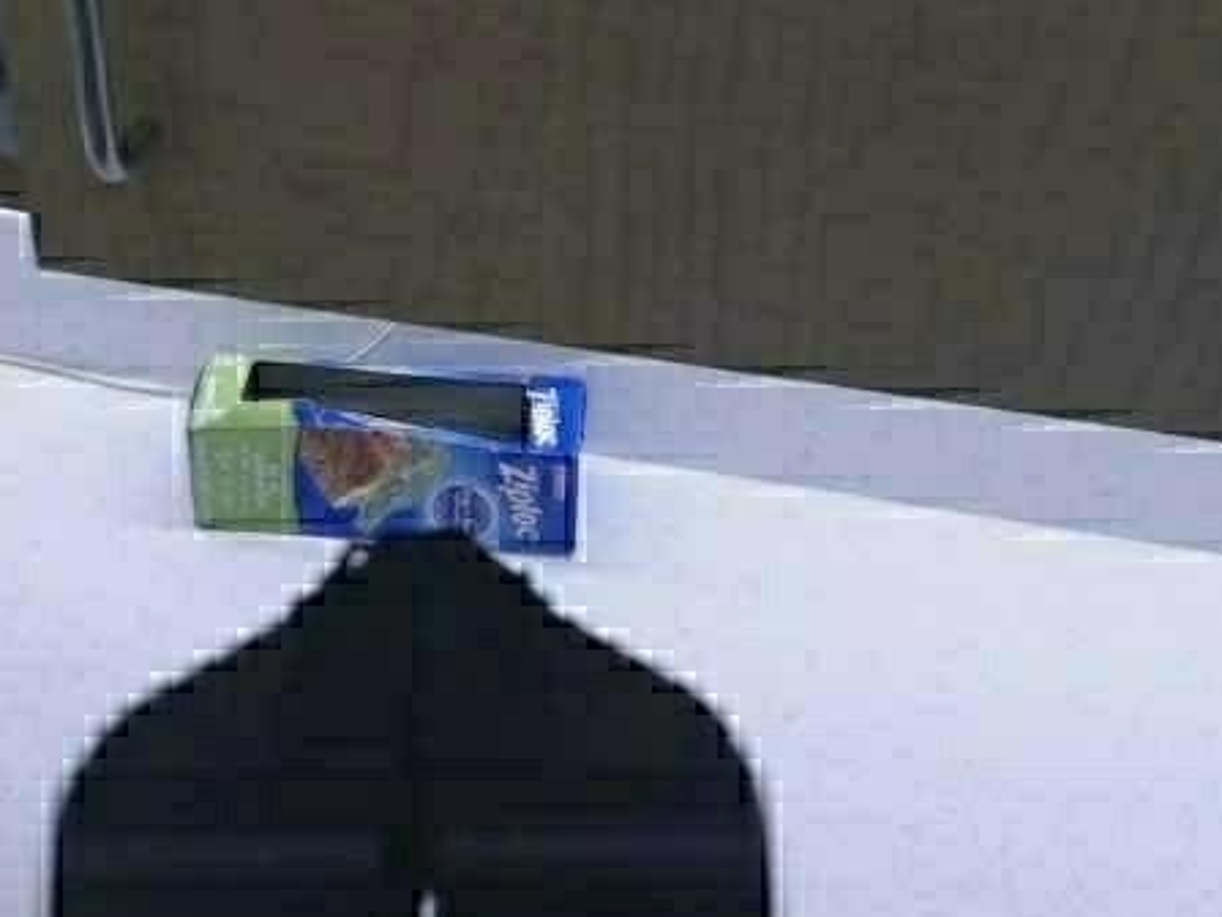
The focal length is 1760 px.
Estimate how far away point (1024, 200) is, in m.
0.362
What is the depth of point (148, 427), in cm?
83.7
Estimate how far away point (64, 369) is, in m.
0.857
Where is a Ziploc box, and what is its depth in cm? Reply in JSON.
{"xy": [298, 448], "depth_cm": 75.8}
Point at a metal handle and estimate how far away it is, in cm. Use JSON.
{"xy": [99, 129], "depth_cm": 39.0}
